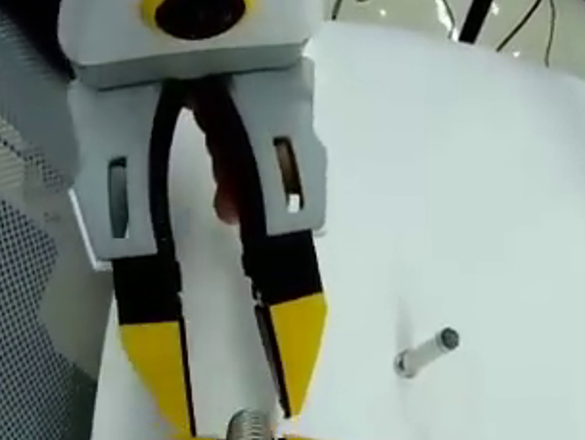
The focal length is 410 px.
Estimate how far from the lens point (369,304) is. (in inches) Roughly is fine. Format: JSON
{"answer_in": 10}
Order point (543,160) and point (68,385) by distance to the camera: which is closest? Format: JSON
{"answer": "point (68,385)"}
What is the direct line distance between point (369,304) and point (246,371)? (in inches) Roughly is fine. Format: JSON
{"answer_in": 3}
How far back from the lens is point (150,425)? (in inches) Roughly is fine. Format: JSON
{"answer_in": 8}
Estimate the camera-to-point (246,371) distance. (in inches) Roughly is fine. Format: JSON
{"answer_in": 9}
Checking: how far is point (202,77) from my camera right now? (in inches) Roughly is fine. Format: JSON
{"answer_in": 5}
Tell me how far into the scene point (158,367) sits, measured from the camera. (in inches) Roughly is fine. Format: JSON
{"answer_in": 5}
